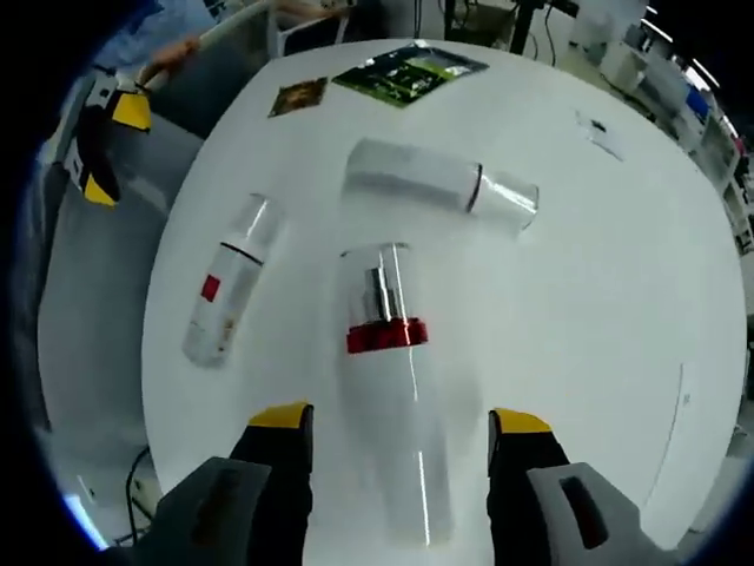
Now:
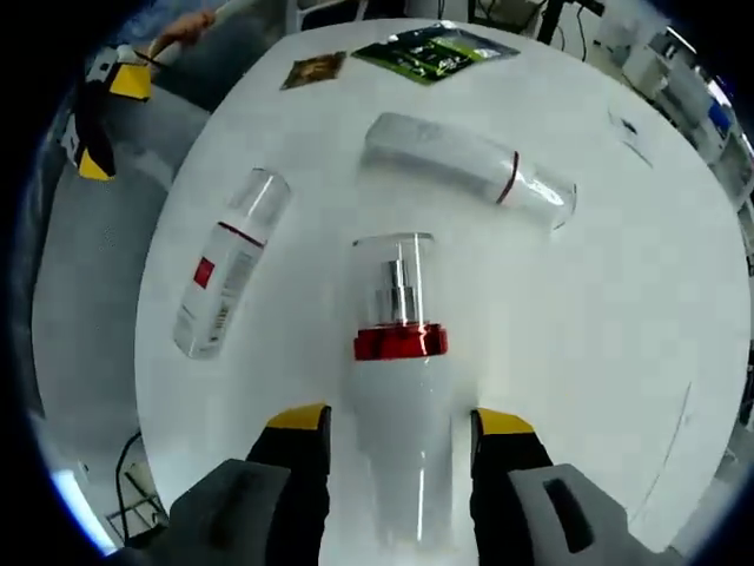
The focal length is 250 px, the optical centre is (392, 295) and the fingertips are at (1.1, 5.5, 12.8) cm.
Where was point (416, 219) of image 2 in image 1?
[395, 233]
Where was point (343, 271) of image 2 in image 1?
[334, 280]
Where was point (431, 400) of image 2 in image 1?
[417, 388]
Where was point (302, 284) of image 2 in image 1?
[298, 296]
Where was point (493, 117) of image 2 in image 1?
[463, 132]
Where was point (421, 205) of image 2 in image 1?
[399, 220]
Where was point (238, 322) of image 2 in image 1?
[242, 334]
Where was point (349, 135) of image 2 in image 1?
[332, 160]
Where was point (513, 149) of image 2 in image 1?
[477, 162]
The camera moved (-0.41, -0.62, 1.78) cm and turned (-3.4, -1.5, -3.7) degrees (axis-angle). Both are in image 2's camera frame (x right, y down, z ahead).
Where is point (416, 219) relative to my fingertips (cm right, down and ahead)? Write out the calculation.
Match in image 1: (395, 233)
Lens distortion: small
With the camera's turn undone = (395, 233) rotated by (3.4, 1.5, 3.7) degrees = (406, 217)
Disparity in x = 406 - 416 = -10 px
Pixels from centre = 406 - 392 = 14 px
Depth = (focal length * move right - pixels from centre * move ahead) / disparity = (250 * (-0.41) - 14 * 1.78) / (-10) = (-102.5 - 24.92) / (-10) = -127.42 / (-10) = 12.7 cm
Right of the camera ≈ 1.3 cm
Down from the camera ≈ -4.0 cm
From the fingertips = (right, down, depth) - fingertips = (1.3, -4.0, 12.7) - (1.1, 5.5, 12.8) = (0.2, -9.5, -0.1) cm
Is that point where the fingertips would close? no
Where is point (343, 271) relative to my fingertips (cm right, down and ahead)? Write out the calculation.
Match in image 1: (334, 280)
Lens distortion: small
With the camera's turn undone = (334, 280) rotated by (3.4, 1.5, 3.7) degrees = (342, 262)
Disparity in y = 262 - 271 = -9 px, too small to triangulate
Depth by eye ≈ 13.3 cm
Right of the camera = (x - centre x) * depth / focal length = (343 - 392) * 13.3 / 250 = -2.6 cm
Down from the camera = (y - centre y) * depth / focal length = (271 - 295) * 13.3 / 250 = -1.3 cm
From the fingertips = (right, down, depth) - fingertips = (-2.6, -1.3, 13.3) - (1.1, 5.5, 12.8) = (-3.7, -6.8, 0.5) cm
Is that point where the fingertips would close? no
